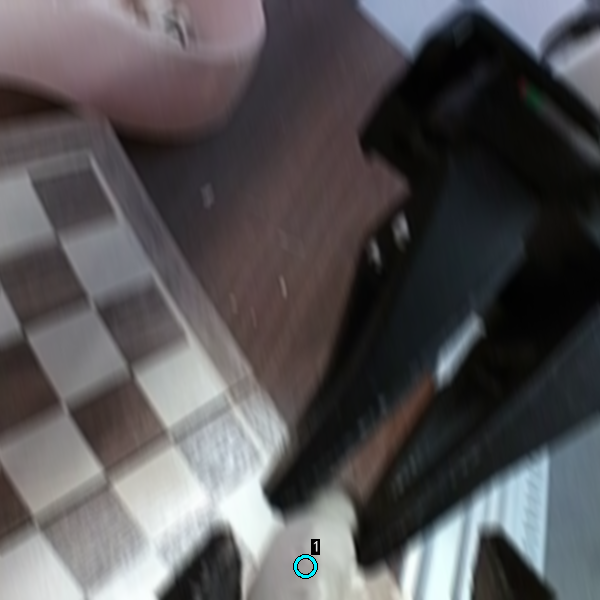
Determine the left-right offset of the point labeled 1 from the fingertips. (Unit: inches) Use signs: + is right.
-0.3
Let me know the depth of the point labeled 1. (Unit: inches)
3.4
